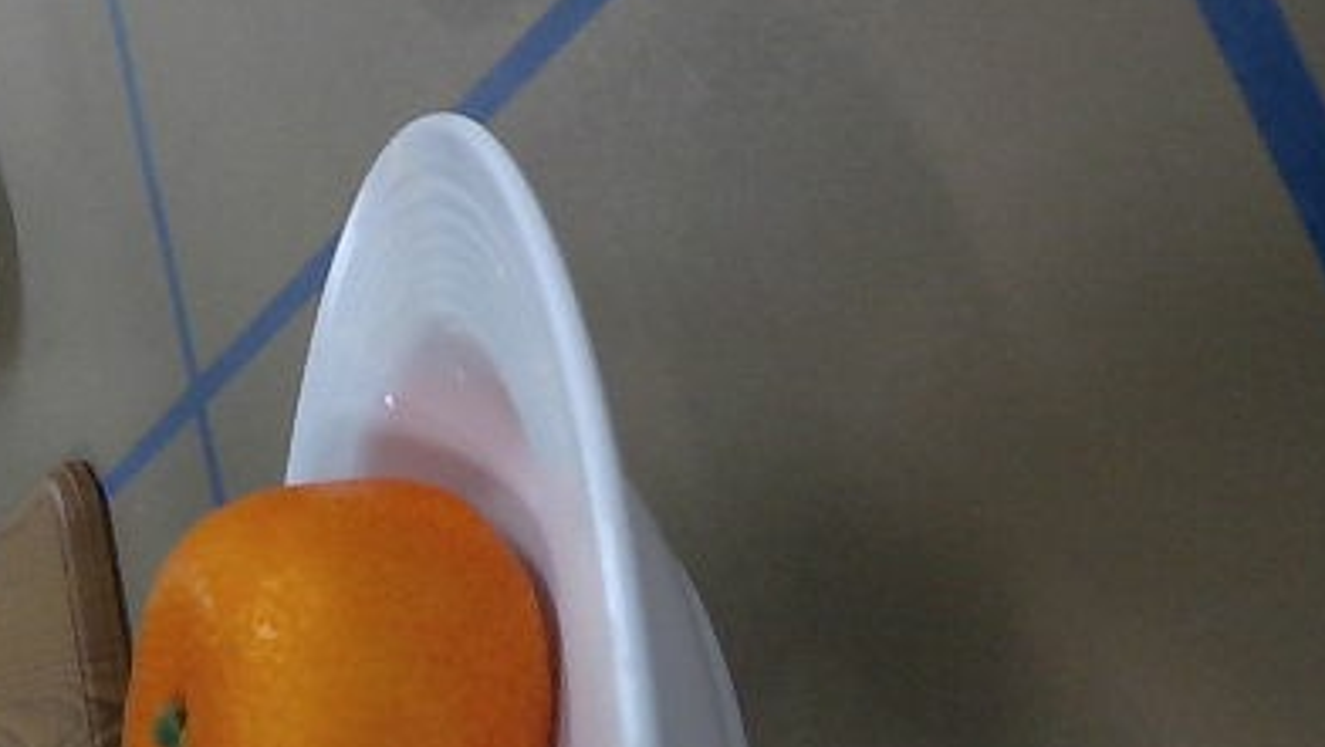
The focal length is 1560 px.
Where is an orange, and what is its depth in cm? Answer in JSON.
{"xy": [339, 701], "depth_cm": 18.4}
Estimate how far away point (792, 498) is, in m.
0.292
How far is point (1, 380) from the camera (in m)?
0.772
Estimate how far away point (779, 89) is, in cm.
28.9
